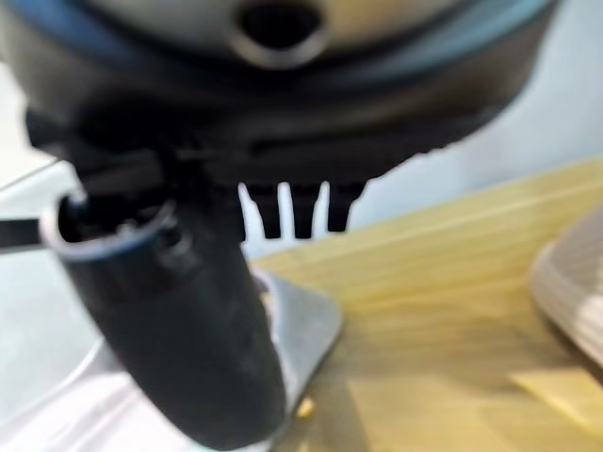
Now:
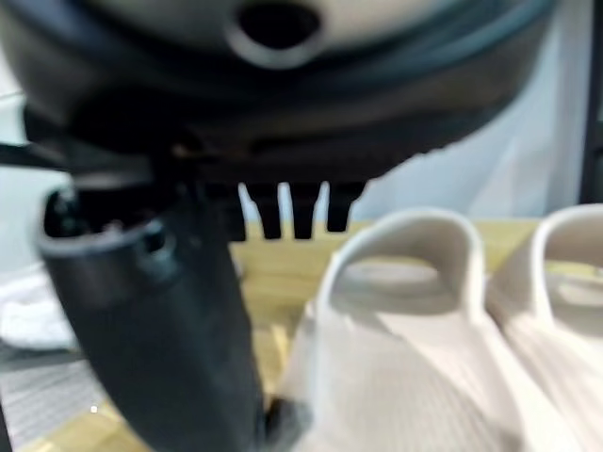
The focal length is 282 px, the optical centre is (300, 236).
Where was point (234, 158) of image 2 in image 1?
on the gripper
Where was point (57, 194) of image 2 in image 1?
on the gripper
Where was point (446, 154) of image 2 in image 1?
[566, 80]
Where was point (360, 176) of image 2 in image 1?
on the gripper
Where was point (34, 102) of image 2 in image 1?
on the gripper
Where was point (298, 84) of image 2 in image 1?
on the gripper
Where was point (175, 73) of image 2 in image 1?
on the gripper
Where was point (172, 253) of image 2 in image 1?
on the gripper
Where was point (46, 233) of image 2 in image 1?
on the gripper
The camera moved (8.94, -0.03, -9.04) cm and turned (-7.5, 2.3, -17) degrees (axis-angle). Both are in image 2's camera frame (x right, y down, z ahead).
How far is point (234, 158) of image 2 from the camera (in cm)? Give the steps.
Same point in image 1: it moves with the camera, so can't triangulate
Estimated depth ~ 6.0 cm
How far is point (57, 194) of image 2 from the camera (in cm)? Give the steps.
Same point in image 1: it moves with the camera, so can't triangulate
Estimated depth ~ 6.2 cm
